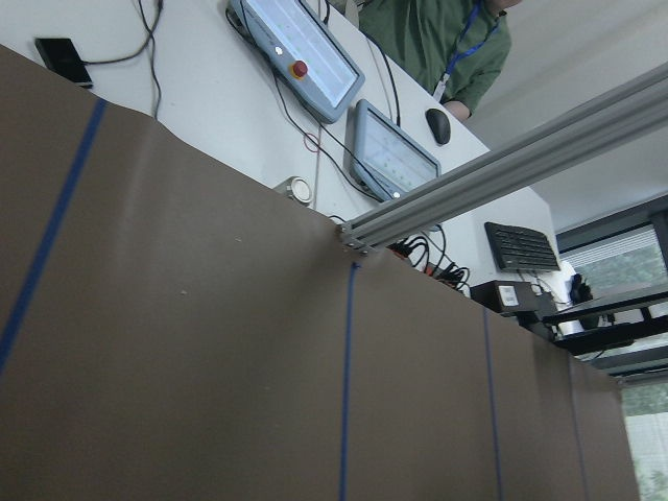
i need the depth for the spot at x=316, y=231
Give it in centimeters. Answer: 70.6 centimetres.
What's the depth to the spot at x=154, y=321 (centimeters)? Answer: 49.0 centimetres.
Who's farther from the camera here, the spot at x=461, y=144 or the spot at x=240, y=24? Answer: The spot at x=461, y=144.
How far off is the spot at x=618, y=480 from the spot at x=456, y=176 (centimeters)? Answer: 109.1 centimetres.
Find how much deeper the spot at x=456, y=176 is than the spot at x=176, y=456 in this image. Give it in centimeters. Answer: 14.9 centimetres.
